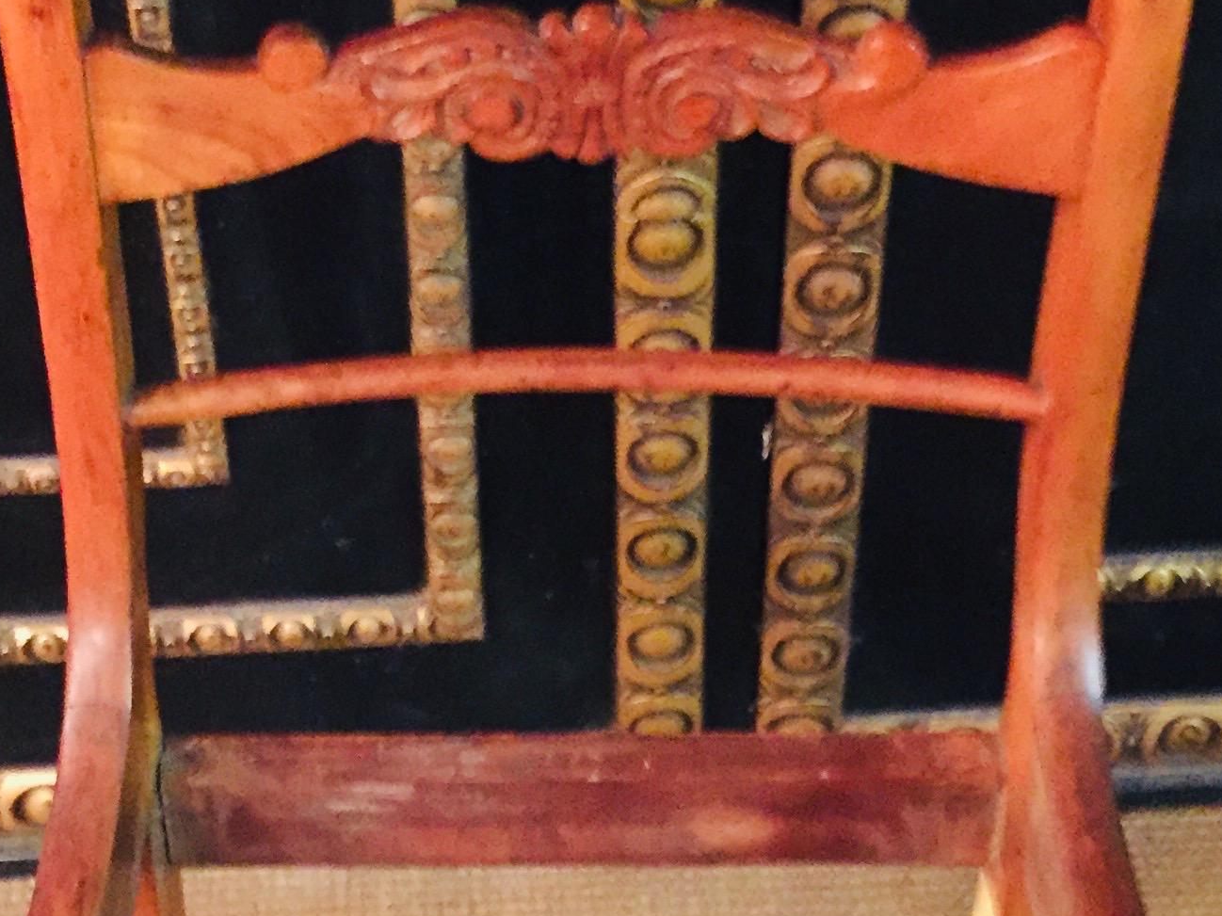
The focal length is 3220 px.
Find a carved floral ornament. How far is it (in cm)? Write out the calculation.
Position in the image: (595, 78)
Opposite edges: (264, 72), (921, 72)
Apparent size = 921 − 264 = 657 px
True size ≈ 23.8 cm
Depth = focal length × true size / apparent size = 3220 × 23.8 / 657 = 116.6 cm
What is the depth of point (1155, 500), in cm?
174.3
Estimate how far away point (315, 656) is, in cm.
176.6
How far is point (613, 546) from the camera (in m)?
1.73
